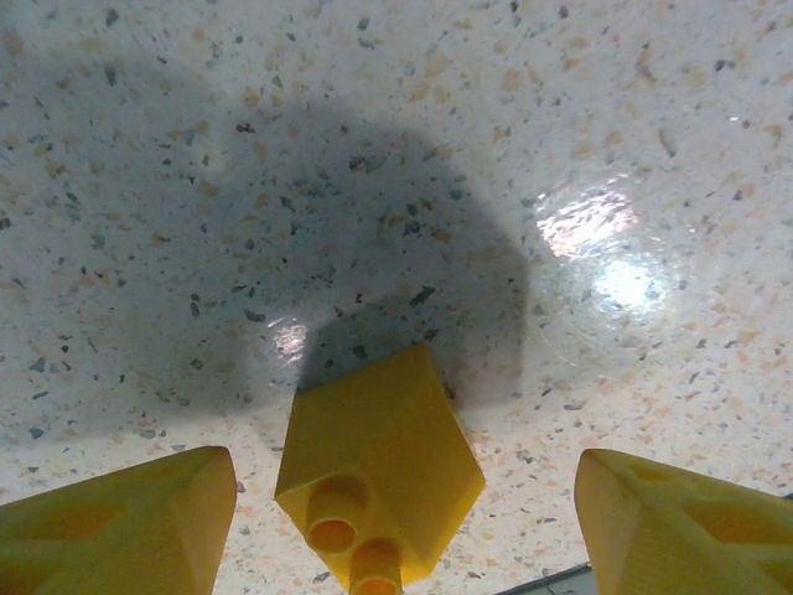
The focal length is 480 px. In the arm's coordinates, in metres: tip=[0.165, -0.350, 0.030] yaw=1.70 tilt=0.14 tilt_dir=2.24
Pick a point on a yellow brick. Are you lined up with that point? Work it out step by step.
Yellow brick: pixel (385, 460)
Going straight down, the gripper lands at: (403, 474)
Gap right in the image ≈ -0.004 m
Gap up in the image ≈ 0.010 m
Image right, in the arm's axes = (cos(yaw), sin(yaw)) = (cos(1.70), sin(1.70)) = (-0.129, 0.992)
Image up, in the arm's axes = (-sin(yaw), cos(yaw)) = (-0.992, -0.129)
Move = gap right × image right + gap up × image up = -0.004 × (-0.129, 0.992) + 0.010 × (-0.992, -0.129) = (-0.009, -0.005) m
Target = tip + move = (0.165, -0.350) + (-0.009, -0.005) = (0.156, -0.355) m
Distance to move = √((-0.009)² + (-0.005)²) = 0.010 m
Lined up (within 0.02 m)? 0.010 < 0.02, so yes
